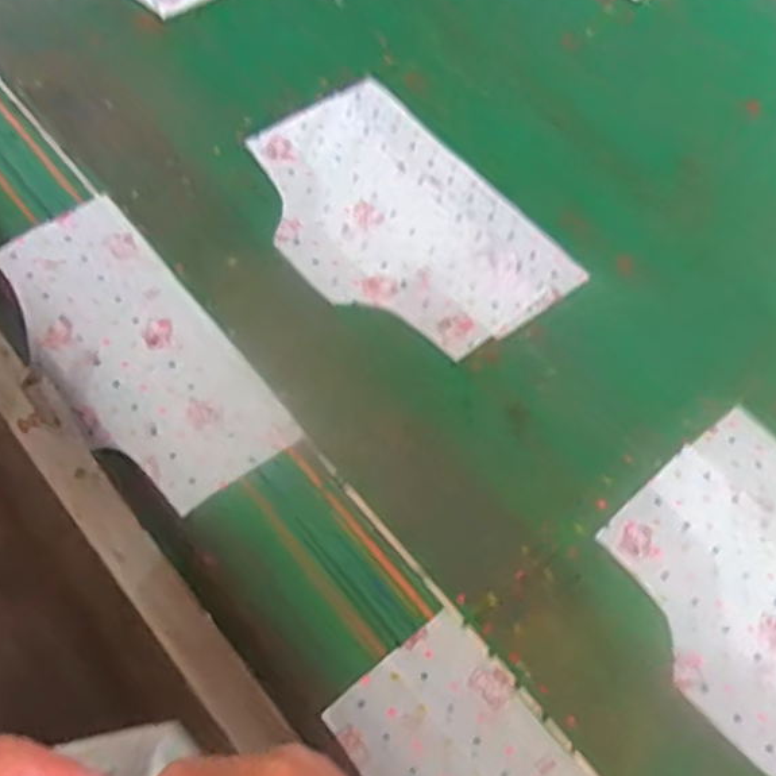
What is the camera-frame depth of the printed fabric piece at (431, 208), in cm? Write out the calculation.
Edges: (277, 123), (509, 333)
Real span parallel to the image plane ≈ 30.2 cm
Span in the image = √((509 - 277)² + (333 - 123)²) = 313 px
Focal length ≈ 850 px
Depth = focal length · real span / span in the image = 850 · 30.2 / 313 = 82.0 cm
